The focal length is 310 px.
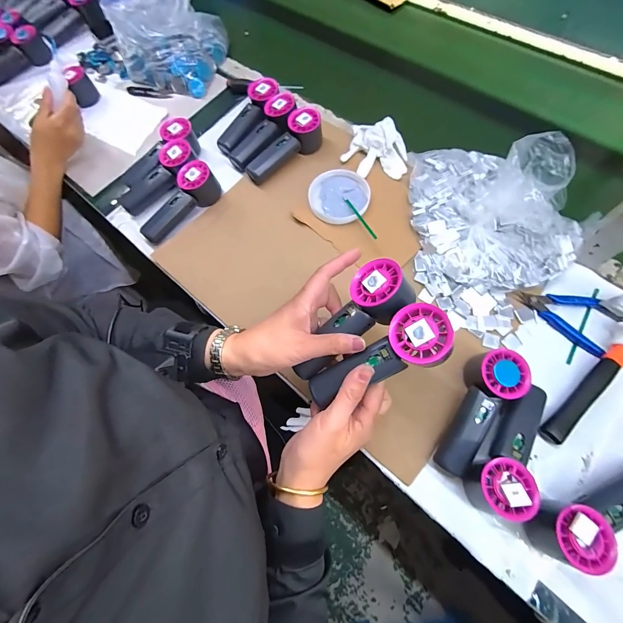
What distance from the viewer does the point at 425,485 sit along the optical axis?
410mm

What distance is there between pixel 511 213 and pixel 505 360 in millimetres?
192

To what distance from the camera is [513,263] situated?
1.432ft

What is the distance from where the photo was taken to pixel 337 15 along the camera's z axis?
0.82 meters

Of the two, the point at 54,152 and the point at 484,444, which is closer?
the point at 484,444

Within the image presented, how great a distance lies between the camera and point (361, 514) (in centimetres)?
99.8

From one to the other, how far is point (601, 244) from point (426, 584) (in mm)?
1019

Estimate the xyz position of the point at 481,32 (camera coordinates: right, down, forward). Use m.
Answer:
(0.376, -0.616, 0.696)

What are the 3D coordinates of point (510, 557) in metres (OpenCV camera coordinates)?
(0.222, 0.274, 0.352)

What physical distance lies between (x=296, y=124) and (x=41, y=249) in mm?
527

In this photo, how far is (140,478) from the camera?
199 mm

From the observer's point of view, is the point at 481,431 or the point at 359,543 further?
the point at 359,543

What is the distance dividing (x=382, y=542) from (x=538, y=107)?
119.6cm

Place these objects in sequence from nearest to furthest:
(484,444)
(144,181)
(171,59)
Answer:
(484,444) → (144,181) → (171,59)

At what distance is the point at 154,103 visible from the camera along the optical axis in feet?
2.25

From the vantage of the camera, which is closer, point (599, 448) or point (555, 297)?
point (599, 448)

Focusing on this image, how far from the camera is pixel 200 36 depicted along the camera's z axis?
686mm

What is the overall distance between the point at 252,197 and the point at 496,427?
1.643 ft

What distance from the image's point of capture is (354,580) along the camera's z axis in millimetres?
934

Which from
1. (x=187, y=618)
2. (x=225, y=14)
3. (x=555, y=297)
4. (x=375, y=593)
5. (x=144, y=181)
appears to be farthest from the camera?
(x=375, y=593)

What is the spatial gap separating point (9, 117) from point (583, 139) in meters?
1.24

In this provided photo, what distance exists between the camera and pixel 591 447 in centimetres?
38.3

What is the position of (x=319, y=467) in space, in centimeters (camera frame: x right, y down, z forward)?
(0.7, 14.3, 29.0)
